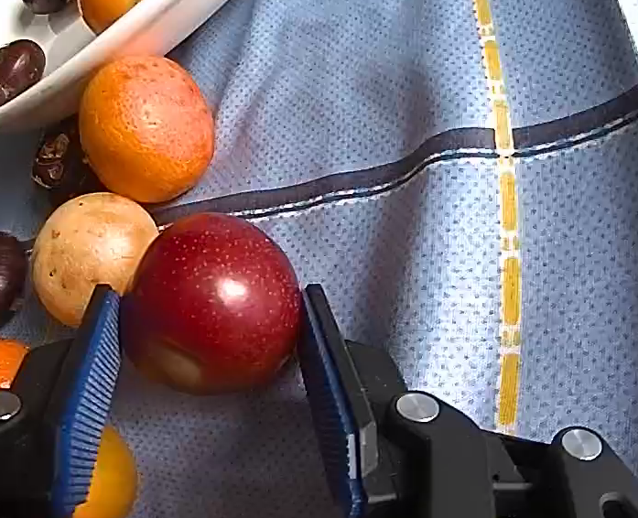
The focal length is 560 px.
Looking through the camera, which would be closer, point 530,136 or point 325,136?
point 530,136

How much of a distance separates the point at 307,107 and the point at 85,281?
82 millimetres

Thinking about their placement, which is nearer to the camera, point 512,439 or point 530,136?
point 512,439

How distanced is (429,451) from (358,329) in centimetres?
5.4

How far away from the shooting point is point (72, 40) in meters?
0.25

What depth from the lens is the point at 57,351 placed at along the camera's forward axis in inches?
3.73

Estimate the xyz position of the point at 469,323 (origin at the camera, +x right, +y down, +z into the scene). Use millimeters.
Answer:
(31, 14, 115)

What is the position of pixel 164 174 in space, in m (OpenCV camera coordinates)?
(-0.044, -0.024, 0.156)

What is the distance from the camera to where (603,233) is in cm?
10.7

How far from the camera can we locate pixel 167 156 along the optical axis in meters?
0.15

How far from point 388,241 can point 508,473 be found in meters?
0.07

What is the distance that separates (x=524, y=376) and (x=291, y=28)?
138 mm

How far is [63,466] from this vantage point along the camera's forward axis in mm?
71

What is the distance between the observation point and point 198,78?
0.648 ft

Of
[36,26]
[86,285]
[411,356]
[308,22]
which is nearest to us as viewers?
[411,356]

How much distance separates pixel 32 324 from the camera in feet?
0.62

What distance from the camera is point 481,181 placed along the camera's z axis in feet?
0.41

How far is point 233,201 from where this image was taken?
164mm

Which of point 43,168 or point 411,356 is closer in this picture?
point 411,356

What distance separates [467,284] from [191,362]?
0.06 meters

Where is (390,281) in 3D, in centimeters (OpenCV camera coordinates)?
(1.6, 0.5, 12.8)

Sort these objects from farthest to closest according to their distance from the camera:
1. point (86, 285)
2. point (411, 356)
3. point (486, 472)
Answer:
point (86, 285) > point (411, 356) > point (486, 472)
